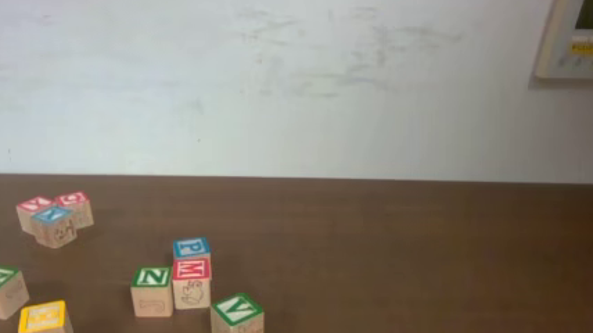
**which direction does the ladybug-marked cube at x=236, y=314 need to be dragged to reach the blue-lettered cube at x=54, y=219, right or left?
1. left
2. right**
1

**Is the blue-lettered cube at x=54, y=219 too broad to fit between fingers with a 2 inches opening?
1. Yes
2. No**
2

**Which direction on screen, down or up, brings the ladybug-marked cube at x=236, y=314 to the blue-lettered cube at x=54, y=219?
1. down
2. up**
2

